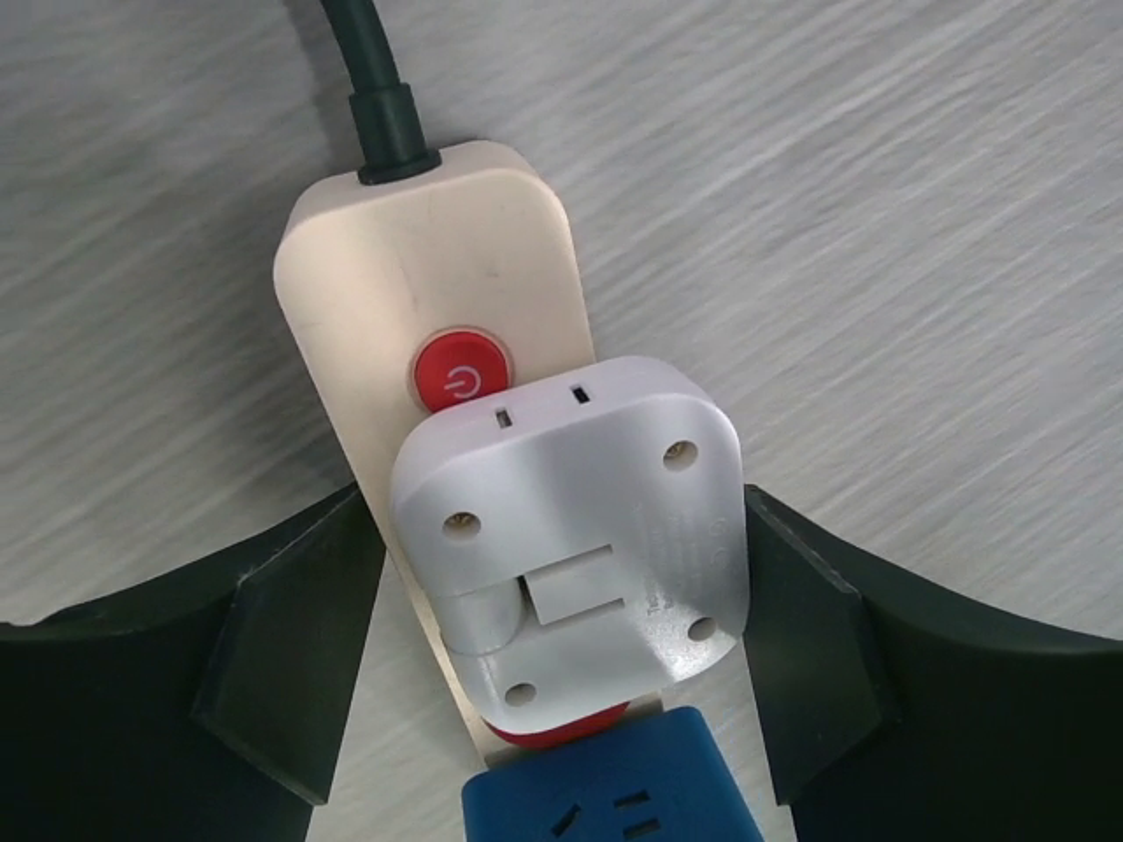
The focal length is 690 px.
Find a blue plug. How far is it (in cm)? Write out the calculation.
Location: (650, 779)
Endpoints: (481, 774), (730, 774)
Span in pixels = 730 - 481 = 249 px
Actual span ≈ 5.6 cm
Depth = focal length * actual span / span in pixels = 690 * 5.6 / 249 = 15.5 cm
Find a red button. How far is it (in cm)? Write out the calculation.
Location: (462, 367)
Endpoints: (415, 380), (502, 353)
Span in pixels = sqrt((502 - 415)^2 + (380 - 353)^2) = 91 px
Actual span ≈ 1.5 cm
Depth = focal length * actual span / span in pixels = 690 * 1.5 / 91 = 11.4 cm
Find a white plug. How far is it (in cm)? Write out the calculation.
Location: (567, 504)
Endpoints: (429, 594), (741, 482)
Span in pixels = sqrt((741 - 429)^2 + (594 - 482)^2) = 331 px
Actual span ≈ 5.4 cm
Depth = focal length * actual span / span in pixels = 690 * 5.4 / 331 = 11.3 cm
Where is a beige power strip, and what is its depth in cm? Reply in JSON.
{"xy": [462, 246], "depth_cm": 10.8}
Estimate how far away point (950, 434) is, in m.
0.209
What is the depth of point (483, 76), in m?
0.124
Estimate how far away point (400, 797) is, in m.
0.197
